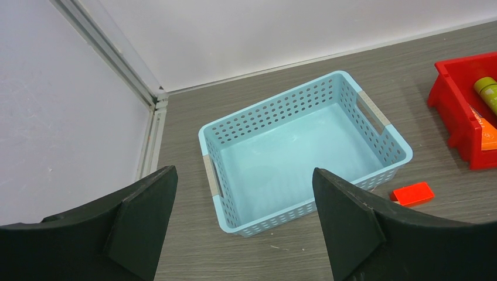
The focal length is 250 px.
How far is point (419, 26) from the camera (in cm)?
56.5
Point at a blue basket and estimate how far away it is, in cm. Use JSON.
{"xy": [281, 108], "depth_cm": 49.5}
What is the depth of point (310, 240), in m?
0.403
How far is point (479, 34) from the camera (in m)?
0.532
